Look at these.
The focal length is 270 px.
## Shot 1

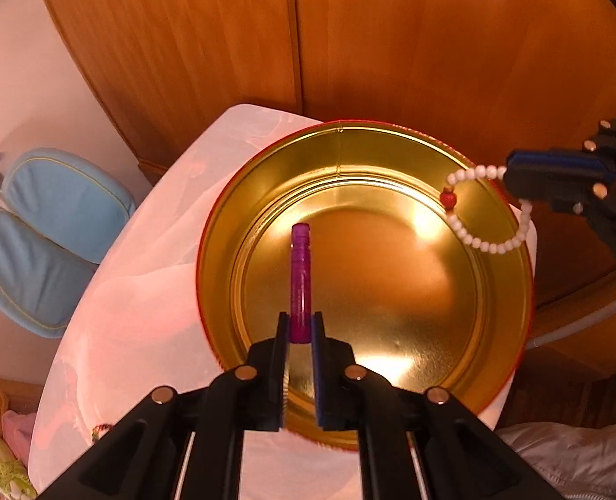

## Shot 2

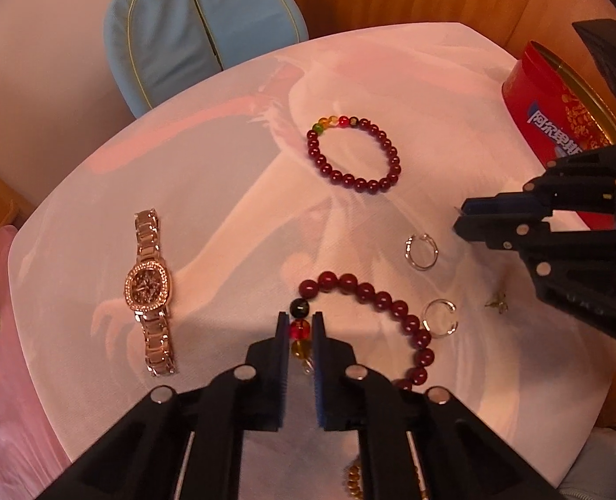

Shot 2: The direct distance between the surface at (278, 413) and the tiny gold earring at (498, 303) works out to 14.4 centimeters.
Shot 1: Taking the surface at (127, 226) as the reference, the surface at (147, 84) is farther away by 16.5 centimeters.
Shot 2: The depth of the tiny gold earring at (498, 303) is 13.4 centimeters.
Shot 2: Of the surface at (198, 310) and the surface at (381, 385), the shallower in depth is the surface at (381, 385).
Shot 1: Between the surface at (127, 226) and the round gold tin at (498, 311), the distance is 42.8 centimeters.
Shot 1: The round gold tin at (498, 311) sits 19.9 centimeters from the camera.
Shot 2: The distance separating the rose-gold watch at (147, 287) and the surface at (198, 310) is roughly 3.1 centimeters.
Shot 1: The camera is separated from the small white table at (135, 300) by 24.9 centimeters.
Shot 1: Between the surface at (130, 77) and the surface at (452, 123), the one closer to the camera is the surface at (452, 123).
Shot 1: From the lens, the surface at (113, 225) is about 52.8 centimeters away.
